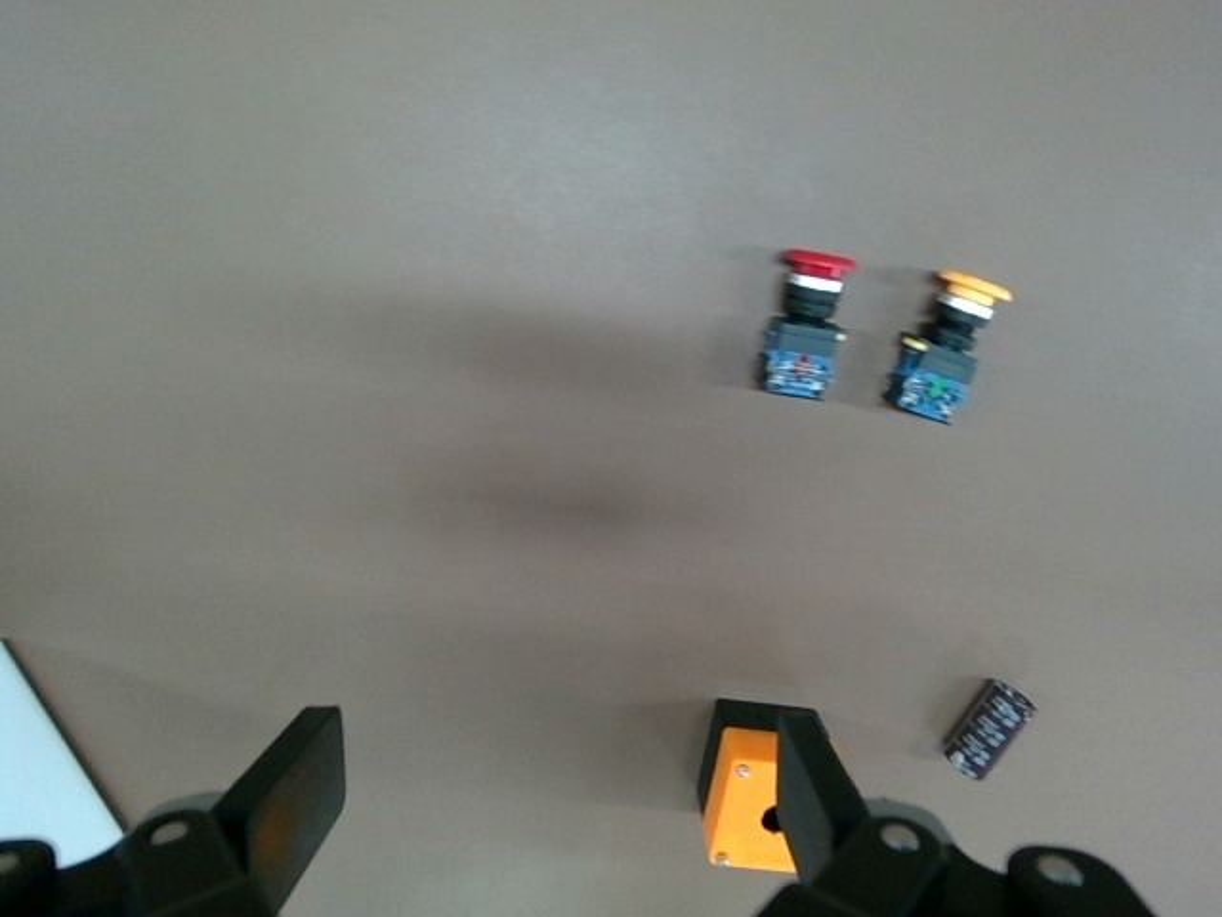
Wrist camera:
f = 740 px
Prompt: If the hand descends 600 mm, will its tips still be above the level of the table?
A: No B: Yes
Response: A: No

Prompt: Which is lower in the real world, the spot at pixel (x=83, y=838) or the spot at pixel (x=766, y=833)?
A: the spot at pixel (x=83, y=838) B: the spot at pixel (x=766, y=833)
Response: A: the spot at pixel (x=83, y=838)

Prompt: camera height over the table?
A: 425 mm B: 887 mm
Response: A: 425 mm

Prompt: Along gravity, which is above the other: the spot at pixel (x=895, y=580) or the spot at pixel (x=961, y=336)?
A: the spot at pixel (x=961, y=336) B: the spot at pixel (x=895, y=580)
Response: A: the spot at pixel (x=961, y=336)

